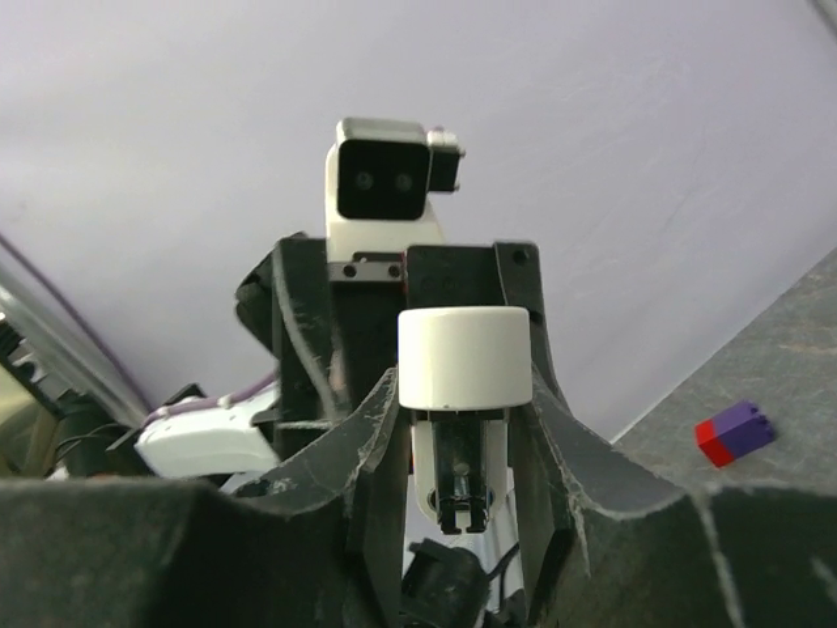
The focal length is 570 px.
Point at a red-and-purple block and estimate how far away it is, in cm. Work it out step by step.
Location: (735, 432)
Endpoints: (701, 449), (766, 417)
Apparent size = √((766 − 701)² + (449 − 417)²) = 72 px
Actual size ≈ 6.4 cm
Depth = focal length × actual size ÷ apparent size = 570 × 6.4 ÷ 72 = 50.7 cm
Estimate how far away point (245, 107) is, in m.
0.695
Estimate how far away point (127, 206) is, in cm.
71.0
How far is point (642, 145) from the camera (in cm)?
72.8
